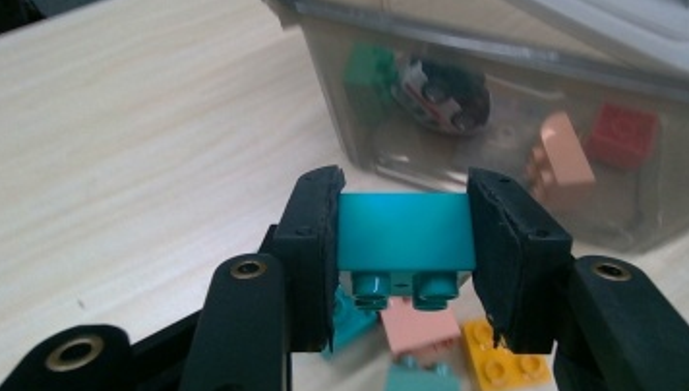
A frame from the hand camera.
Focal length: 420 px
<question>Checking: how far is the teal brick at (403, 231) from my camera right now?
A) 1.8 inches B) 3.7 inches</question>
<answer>B</answer>
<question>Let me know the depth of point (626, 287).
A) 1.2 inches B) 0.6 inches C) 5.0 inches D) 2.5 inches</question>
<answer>D</answer>
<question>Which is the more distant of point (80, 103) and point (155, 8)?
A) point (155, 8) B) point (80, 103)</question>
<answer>A</answer>
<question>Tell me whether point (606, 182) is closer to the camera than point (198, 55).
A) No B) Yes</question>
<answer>B</answer>
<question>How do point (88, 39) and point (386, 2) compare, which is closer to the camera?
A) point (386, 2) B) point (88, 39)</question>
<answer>A</answer>
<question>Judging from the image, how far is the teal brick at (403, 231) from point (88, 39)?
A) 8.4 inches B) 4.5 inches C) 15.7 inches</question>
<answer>C</answer>
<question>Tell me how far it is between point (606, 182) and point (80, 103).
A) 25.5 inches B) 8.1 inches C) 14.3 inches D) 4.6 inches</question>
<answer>C</answer>
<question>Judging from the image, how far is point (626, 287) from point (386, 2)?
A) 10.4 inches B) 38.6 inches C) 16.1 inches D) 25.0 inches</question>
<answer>A</answer>
